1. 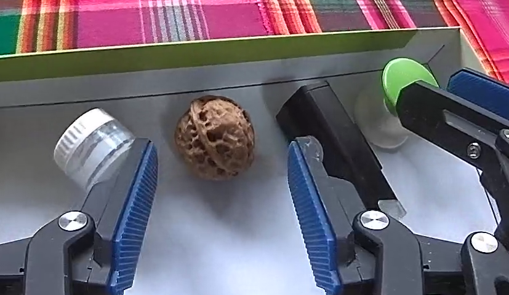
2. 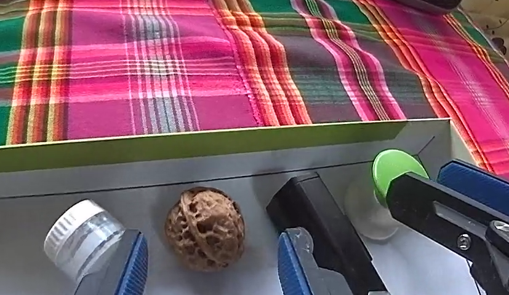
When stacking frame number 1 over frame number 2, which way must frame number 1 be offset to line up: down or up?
Down

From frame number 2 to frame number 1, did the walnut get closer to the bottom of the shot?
No

